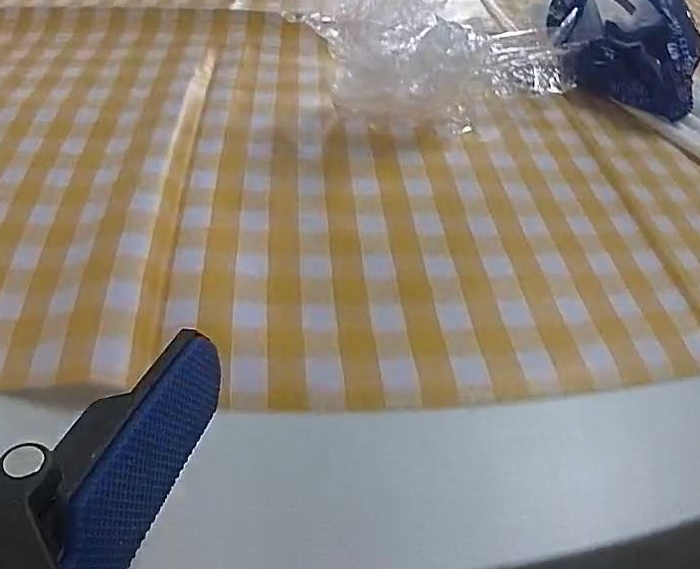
How far does the camera sit from point (125, 351)? I need it in centimetres. Number only.

16.4

How far does the camera sit from point (178, 453)? I need it in centimetres. Number only.

10.7

How far does the camera sit from point (194, 66)? I need it in centimetres. Number only.

28.4

